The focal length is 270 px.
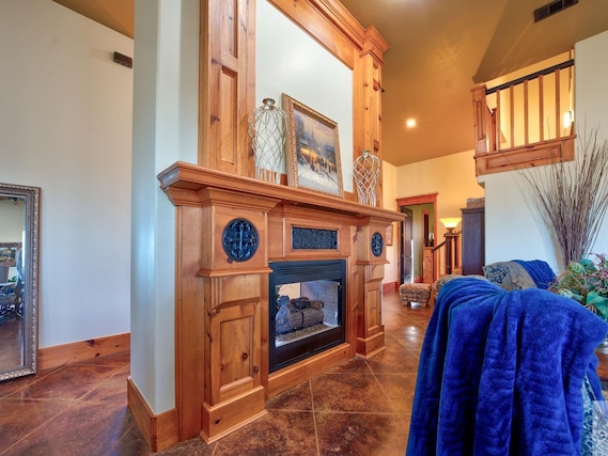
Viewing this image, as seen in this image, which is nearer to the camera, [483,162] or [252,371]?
[252,371]

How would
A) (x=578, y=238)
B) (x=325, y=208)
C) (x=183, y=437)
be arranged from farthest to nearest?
(x=578, y=238) > (x=325, y=208) > (x=183, y=437)

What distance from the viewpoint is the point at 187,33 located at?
1.56 m

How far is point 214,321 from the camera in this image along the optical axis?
4.73ft

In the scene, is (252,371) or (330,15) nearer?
(252,371)

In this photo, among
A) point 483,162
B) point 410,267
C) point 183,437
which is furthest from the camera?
point 410,267

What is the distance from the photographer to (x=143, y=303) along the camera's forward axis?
1537mm

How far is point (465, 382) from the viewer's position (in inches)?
21.1

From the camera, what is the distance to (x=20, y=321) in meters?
2.13

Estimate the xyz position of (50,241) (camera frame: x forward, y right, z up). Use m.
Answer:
(2.29, -2.11, -0.12)

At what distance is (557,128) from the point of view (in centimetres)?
283

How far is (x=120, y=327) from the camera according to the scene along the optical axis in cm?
258

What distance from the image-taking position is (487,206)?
10.6ft

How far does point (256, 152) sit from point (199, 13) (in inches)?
33.3

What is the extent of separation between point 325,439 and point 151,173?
171 cm

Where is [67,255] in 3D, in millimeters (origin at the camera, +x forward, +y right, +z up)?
(2361, -2035, -240)

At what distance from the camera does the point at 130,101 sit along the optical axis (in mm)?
2709

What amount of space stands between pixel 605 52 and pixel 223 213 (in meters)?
4.05

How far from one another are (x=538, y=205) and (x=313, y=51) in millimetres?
2904

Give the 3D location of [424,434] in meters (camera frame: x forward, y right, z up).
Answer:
(0.61, 0.28, -0.48)

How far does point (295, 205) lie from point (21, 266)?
221 centimetres

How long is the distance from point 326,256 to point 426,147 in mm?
4339
